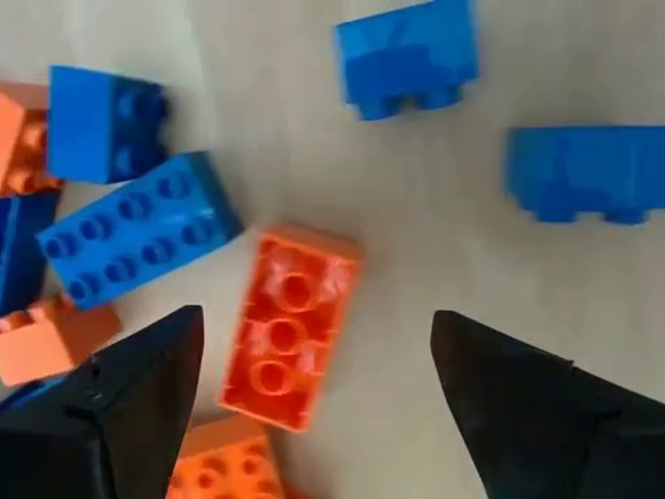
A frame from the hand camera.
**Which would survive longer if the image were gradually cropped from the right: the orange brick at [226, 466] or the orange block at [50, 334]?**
The orange block.

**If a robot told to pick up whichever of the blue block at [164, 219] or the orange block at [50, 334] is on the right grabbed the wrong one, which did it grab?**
The orange block.

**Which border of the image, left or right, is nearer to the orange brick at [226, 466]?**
Left.

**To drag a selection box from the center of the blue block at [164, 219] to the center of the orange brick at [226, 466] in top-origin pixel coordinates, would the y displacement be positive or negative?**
Positive.

